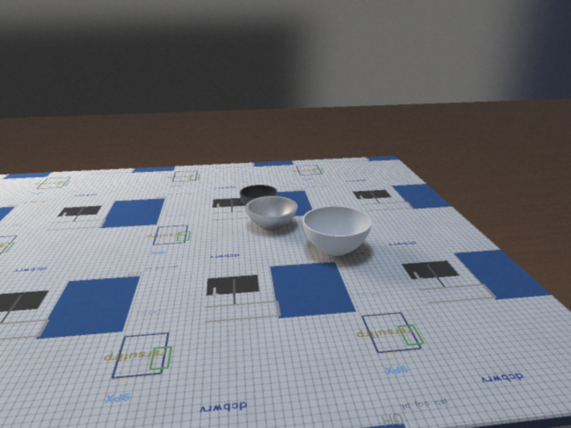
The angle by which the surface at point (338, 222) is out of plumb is 31°.
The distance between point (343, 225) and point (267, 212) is 14.6 cm.
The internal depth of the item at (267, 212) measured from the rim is 3.1 cm.
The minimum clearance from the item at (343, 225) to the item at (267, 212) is 3.8 cm.
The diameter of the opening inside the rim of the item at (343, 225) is 9.9 cm.
